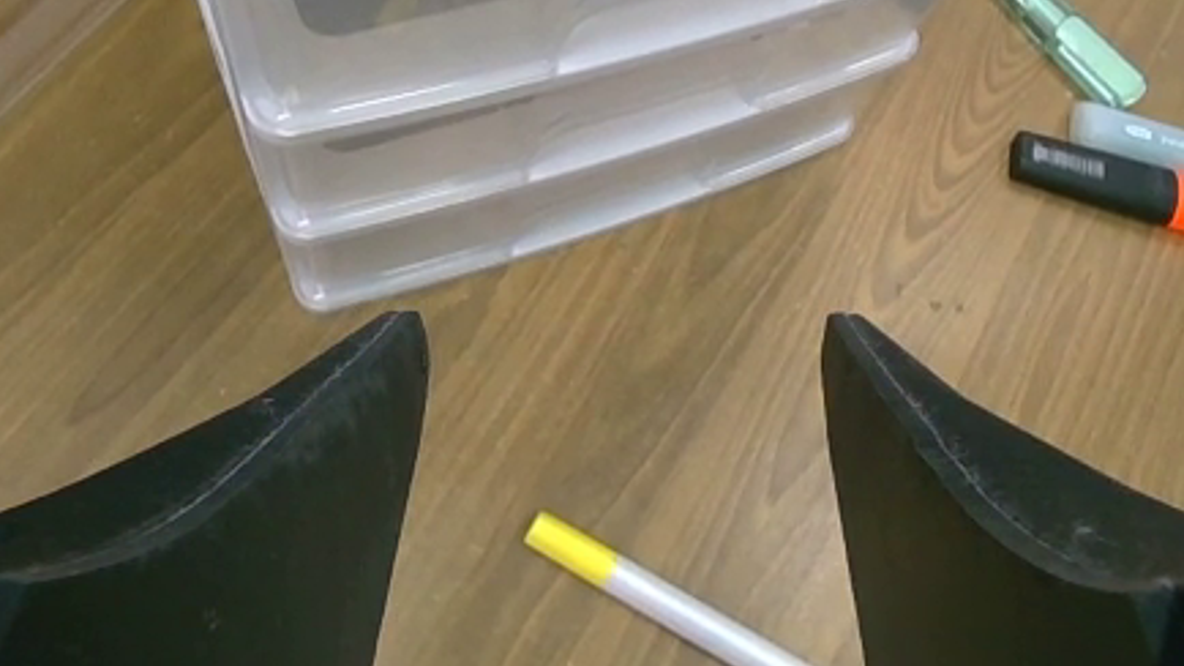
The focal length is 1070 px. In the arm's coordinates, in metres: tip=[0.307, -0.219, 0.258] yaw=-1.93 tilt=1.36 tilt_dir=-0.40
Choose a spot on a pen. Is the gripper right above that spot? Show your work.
Pen: at (748, 653)
Where the gripper would land: (506, 580)
Offset right in the picture ≈ 0.082 m
Offset up in the picture ≈ -0.022 m
Picture right, in the arm's axes = (cos(yaw), sin(yaw)) = (cos(-1.93), sin(-1.93)) = (-0.352, -0.936)
Picture up, in the arm's axes = (-sin(yaw), cos(yaw)) = (0.936, -0.352)
Move = offset right × picture right + offset up × picture up = 0.082 × (-0.352, -0.936) + (-0.022) × (0.936, -0.352) = (-0.049, -0.069) m
New position = tip + move = (0.307, -0.219) + (-0.049, -0.069) = (0.258, -0.288) m
Length of the move = √((-0.049)² + (-0.069)²) = 0.085 m
Lined up (within 0.02 m)? 0.085 ≥ 0.02, so no
